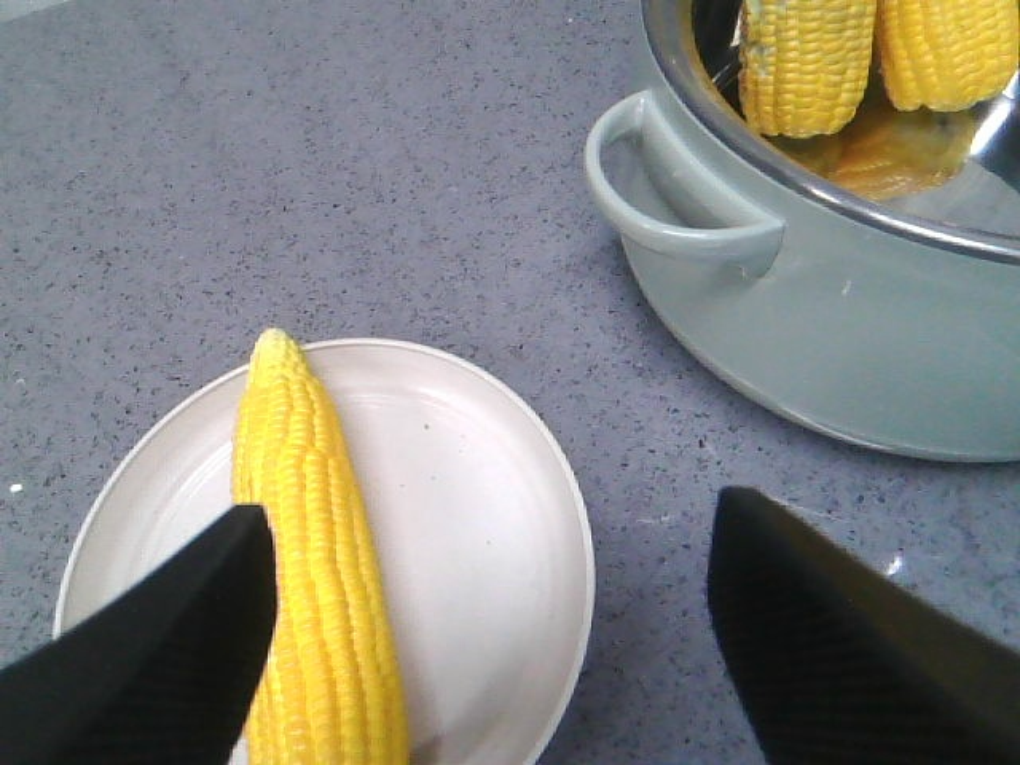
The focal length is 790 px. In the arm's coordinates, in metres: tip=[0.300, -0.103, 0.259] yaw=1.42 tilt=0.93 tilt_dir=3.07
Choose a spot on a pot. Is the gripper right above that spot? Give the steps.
Pot: at (855, 314)
Spot straight below the gripper: (537, 697)
Error right in the image ≈ 0.103 m
Error up in the image ≈ 0.098 m
Image right, in the arm's axes = (cos(yaw), sin(yaw)) = (cos(1.42), sin(1.42)) = (0.150, 0.989)
Image up, in the arm's axes = (-sin(yaw), cos(yaw)) = (-0.989, 0.150)
Move = error right × image right + error up × image up = 0.103 × (0.150, 0.989) + 0.098 × (-0.989, 0.150) = (-0.081, 0.117) m
Goal = tip + move = (0.300, -0.103) + (-0.081, 0.117) = (0.219, 0.014) m
Distance to move = √((-0.081)² + 0.117²) = 0.142 m
Lined up (within 0.02 m)? 0.142 ≥ 0.02, so no
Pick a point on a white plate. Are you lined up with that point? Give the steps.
White plate: at (472, 494)
Spot straight below the gripper: (537, 697)
Error right in the image ≈ -0.024 m
Error up in the image ≈ 0.075 m
Image right, in the arm's axes = (cos(yaw), sin(yaw)) = (cos(1.42), sin(1.42)) = (0.150, 0.989)
Image up, in the arm's axes = (-sin(yaw), cos(yaw)) = (-0.989, 0.150)
Move = error right × image right + error up × image up = -0.024 × (0.150, 0.989) + 0.075 × (-0.989, 0.150) = (-0.078, -0.012) m
Goal = tip + move = (0.300, -0.103) + (-0.078, -0.012) = (0.222, -0.115) m
Distance to move = √((-0.078)² + (-0.012)²) = 0.079 m
Lined up (within 0.02 m)? 0.079 ≥ 0.02, so no
